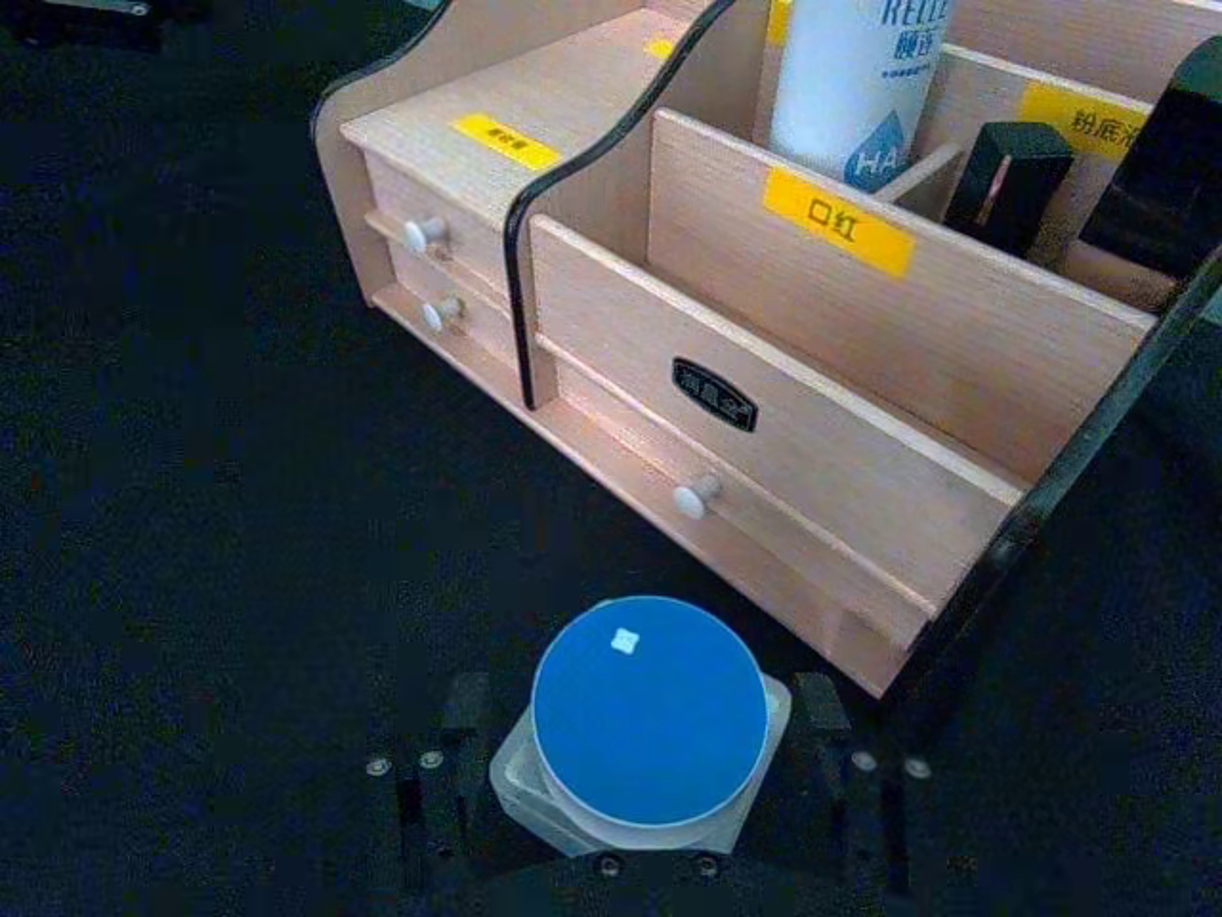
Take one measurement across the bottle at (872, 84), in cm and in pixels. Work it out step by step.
True size ≈ 4.2 cm
Opposite edges: (784, 59), (925, 100)
Size in the image = sqrt((925 - 784)^2 + (100 - 59)^2) = 147 px
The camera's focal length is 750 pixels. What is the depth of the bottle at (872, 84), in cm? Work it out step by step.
Distance from the camera = focal length * true size / size in the image = 750 * 4.2 / 147 = 21.4 cm
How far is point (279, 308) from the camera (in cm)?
34.7
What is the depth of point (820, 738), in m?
0.144
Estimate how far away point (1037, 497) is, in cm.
15.2
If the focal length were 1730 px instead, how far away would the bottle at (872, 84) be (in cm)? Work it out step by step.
Distance from the camera = focal length * true size / size in the image = 1730 * 4.2 / 147 = 49.4 cm
